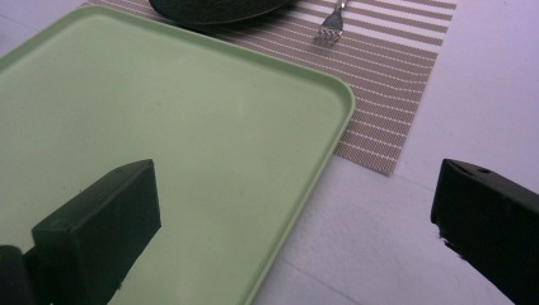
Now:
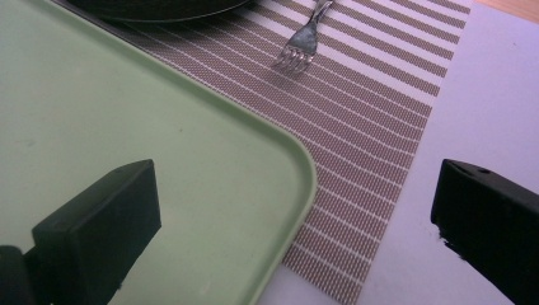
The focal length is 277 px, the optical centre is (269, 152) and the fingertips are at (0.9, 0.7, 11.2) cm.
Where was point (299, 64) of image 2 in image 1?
[332, 38]
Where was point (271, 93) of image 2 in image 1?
[313, 58]
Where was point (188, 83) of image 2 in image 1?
[256, 56]
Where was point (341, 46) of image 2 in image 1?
[361, 23]
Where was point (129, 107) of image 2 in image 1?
[216, 77]
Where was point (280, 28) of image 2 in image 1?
[314, 18]
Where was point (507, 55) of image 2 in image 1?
[498, 11]
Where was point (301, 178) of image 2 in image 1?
[344, 103]
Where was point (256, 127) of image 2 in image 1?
[306, 77]
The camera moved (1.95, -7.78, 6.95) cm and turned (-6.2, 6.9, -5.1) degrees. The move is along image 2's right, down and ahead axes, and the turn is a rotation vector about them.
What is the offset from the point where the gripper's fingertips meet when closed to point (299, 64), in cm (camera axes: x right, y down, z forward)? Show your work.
In image 1: (332, 38)
Lens distortion: small
With the camera's turn undone = (332, 38) rotated by (6.2, -6.9, 5.1) degrees = (311, 9)
Disparity in y = 9 − 64 = -55 px
Pixels from centre = 9 − 152 = -143 px
Depth = (focal length × move down − pixels from centre × move ahead) ÷ disparity = (277 × (-7.78) − (-143) × 6.95) ÷ (-55) = (-2155.06 − (-993.85)) ÷ (-55) = -1161.21 ÷ (-55) = 21.1 cm
Right of the camera = (x − centre x) × depth ÷ focal length = (299 − 269) × 21.1 ÷ 277 = 2.3 cm
Down from the camera = (y − centre y) × depth ÷ focal length = (64 − 152) × 21.1 ÷ 277 = -6.7 cm
Offset = (right, down, depth) − fingertips = (2.3, -6.7, 21.1) − (0.9, 0.7, 11.2) = (1.4, -7.4, 9.9) cm
Between the fingers? no
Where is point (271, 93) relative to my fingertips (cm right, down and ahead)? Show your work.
In image 1: (313, 58)
Lens distortion: small
With the camera's turn undone = (313, 58) rotated by (6.2, -6.9, 5.1) degrees = (290, 28)
Disparity in y = 28 − 93 = -65 px
Pixels from centre = 28 − 152 = -124 px
Depth = (focal length × move down − pixels from centre × move ahead) ÷ disparity = (277 × (-7.78) − (-124) × 6.95) ÷ (-65) = (-2155.06 − (-861.8)) ÷ (-65) = -1293.26 ÷ (-65) = 19.9 cm
Right of the camera = (x − centre x) × depth ÷ focal length = (271 − 269) × 19.9 ÷ 277 = 0.1 cm
Down from the camera = (y − centre y) × depth ÷ focal length = (93 − 152) × 19.9 ÷ 277 = -4.2 cm
Offset = (right, down, depth) − fingertips = (0.1, -4.2, 19.9) − (0.9, 0.7, 11.2) = (-0.8, -4.9, 8.7) cm
Between the fingers? no
